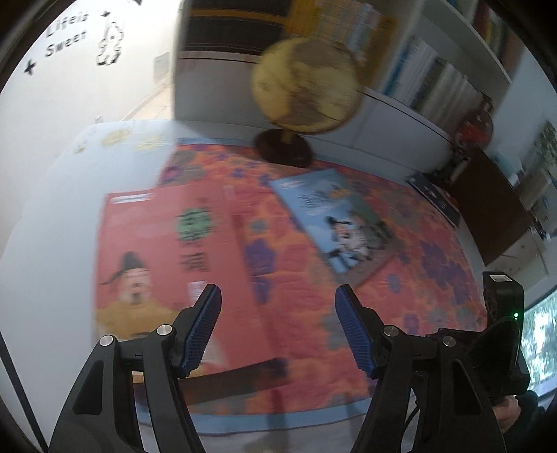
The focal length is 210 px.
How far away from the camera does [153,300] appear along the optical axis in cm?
16.9

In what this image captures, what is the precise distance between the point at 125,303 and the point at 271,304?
6.38 inches

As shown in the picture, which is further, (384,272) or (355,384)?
(384,272)

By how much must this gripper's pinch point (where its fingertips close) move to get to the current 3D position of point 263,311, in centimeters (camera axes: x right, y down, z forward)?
(-1.4, 5.7, 10.5)

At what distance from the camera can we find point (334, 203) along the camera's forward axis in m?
0.363

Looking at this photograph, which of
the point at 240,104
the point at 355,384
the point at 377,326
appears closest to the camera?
the point at 377,326

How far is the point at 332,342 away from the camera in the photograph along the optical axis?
231mm

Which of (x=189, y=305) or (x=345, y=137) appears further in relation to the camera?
(x=345, y=137)

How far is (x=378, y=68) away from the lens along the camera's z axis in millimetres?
378

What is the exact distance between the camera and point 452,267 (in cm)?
36.9

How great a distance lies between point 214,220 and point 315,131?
0.813ft

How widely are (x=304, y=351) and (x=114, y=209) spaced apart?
0.934 feet

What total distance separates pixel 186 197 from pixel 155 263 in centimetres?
9.5

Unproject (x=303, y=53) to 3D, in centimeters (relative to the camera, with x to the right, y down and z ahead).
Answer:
(4.2, -26.8, 23.7)

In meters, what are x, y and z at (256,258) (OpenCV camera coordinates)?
(-0.025, 0.033, 0.274)

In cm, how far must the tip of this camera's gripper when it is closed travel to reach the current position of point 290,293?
13.4

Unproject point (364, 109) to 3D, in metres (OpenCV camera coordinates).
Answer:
(0.233, -0.323, 0.459)

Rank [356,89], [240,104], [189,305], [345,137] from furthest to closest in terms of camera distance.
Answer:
[345,137]
[240,104]
[356,89]
[189,305]

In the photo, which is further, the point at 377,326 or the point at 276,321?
the point at 276,321

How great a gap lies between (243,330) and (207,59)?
0.511 meters

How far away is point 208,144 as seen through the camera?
1.346 feet

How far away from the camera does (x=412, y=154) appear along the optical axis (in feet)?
1.851

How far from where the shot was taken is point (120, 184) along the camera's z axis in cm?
30.1

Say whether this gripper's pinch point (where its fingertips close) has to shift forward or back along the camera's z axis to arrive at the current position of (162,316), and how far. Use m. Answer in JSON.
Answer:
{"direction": "forward", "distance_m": 0.033}

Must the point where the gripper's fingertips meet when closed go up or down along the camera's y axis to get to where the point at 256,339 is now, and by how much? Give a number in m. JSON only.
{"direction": "down", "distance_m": 0.064}

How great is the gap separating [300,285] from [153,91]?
3.097 m

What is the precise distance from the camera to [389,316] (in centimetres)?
26.8
